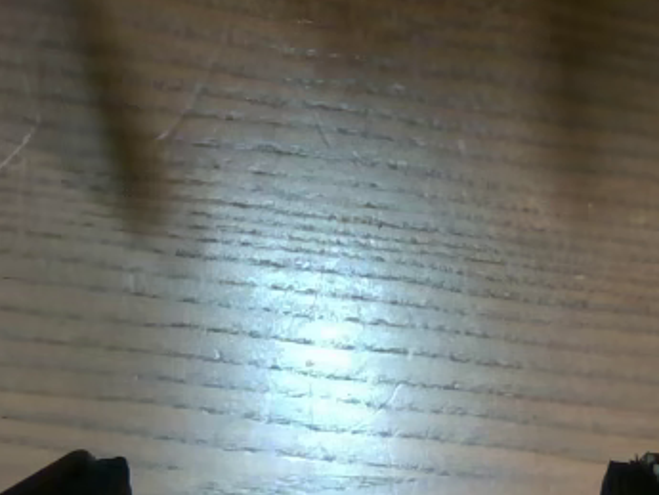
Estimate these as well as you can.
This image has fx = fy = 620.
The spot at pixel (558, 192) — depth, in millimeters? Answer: It's about 123 millimeters away.
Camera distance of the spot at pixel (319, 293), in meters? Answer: 0.132 meters.
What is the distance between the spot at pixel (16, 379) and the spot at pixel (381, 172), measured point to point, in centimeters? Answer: It's about 9.2 centimeters.
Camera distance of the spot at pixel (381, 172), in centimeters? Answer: Close to 12.0 centimeters.
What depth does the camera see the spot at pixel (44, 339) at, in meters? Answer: Close to 0.135 meters.
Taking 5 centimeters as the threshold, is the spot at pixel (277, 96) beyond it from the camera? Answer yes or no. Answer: Yes.
